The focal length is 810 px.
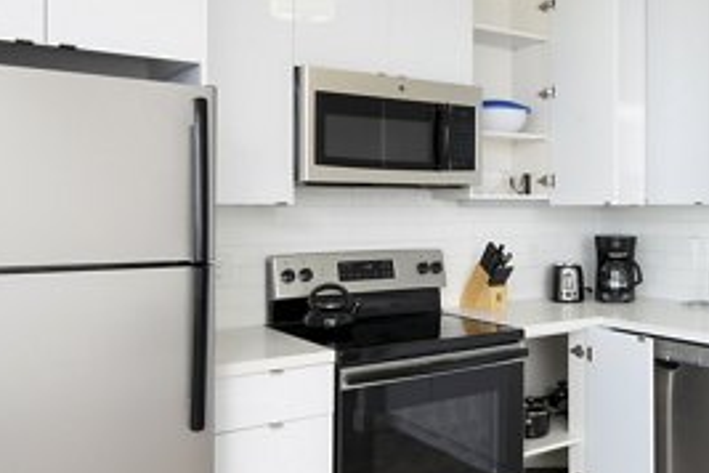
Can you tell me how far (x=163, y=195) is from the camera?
2.23 meters

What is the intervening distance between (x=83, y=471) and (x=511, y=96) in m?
2.44

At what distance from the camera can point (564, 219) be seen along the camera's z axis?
3.86 metres

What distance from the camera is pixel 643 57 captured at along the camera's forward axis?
3.31 meters

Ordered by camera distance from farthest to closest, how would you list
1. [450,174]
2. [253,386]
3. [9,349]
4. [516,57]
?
[516,57]
[450,174]
[253,386]
[9,349]

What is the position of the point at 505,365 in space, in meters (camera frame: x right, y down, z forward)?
(0.55, 0.47, 2.88)

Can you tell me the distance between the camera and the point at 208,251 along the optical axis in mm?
2265

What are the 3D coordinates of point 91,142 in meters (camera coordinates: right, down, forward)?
(-0.62, -0.23, 2.15)

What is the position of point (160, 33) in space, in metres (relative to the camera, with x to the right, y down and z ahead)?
(-0.52, -0.57, 2.42)

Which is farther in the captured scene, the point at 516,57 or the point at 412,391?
the point at 516,57

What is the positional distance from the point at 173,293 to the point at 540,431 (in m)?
1.79

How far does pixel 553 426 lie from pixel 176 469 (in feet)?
5.91

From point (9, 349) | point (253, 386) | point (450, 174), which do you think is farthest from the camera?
point (450, 174)

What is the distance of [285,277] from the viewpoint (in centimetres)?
314

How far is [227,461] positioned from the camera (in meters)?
2.49

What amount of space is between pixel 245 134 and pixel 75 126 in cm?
77

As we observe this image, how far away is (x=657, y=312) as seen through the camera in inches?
127

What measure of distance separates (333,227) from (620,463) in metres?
1.47

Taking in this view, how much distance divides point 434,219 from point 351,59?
825 millimetres

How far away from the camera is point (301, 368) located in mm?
2578

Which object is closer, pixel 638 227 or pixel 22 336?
pixel 22 336

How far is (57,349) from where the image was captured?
2121 millimetres

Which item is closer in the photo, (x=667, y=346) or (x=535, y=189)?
(x=667, y=346)
